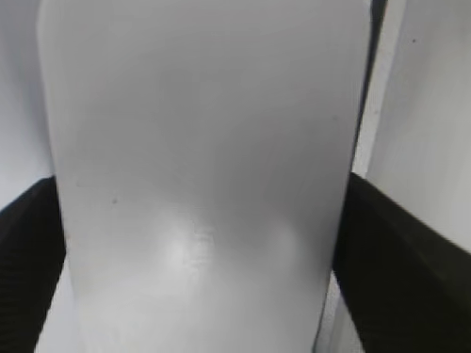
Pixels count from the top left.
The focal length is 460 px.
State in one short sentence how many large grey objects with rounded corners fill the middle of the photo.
There is one large grey object.
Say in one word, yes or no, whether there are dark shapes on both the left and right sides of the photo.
Yes
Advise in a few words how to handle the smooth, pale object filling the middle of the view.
Grip gently to avoid scratching it.
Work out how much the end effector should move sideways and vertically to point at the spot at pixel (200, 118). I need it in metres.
0.000 meters right / 0.032 meters up
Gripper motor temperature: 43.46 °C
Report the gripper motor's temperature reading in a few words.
43.46 °C
